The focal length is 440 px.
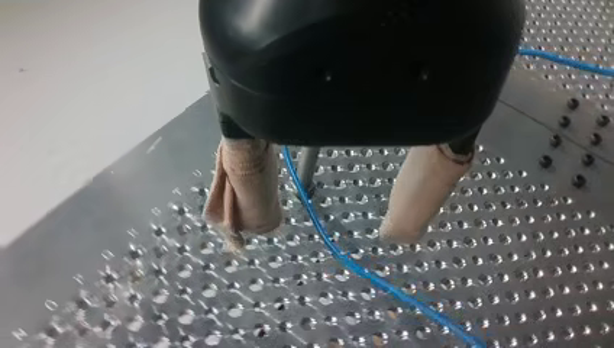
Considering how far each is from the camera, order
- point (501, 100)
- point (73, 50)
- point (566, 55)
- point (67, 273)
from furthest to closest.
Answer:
point (566, 55) > point (501, 100) > point (73, 50) > point (67, 273)

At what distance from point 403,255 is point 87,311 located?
0.654 feet

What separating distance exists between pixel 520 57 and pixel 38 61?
443mm

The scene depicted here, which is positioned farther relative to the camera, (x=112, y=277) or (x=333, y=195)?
(x=333, y=195)

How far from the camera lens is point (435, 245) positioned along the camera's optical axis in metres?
0.31

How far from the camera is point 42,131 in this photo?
0.32 metres

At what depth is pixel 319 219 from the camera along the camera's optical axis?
0.31 metres

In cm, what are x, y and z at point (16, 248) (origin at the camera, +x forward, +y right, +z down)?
(26.6, -17.8, 3.7)

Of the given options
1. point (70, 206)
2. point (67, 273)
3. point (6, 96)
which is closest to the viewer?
point (67, 273)

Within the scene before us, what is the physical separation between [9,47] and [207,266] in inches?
9.92

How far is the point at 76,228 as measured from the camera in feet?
0.92

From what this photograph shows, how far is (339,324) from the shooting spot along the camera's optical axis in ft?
0.89

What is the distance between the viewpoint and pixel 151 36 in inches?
15.20

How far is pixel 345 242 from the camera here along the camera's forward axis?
0.993ft

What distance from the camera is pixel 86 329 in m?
0.25

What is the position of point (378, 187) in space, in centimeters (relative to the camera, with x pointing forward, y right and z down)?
(33.2, 5.0, 0.0)

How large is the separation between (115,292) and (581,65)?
47.7 cm

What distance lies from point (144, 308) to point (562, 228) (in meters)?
0.30

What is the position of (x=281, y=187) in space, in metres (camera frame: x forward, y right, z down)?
(0.320, -0.022, 0.000)

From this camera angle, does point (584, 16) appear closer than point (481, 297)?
No

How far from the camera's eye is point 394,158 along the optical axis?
35.1 cm

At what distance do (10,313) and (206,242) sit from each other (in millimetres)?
113

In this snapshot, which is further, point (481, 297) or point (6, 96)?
point (6, 96)
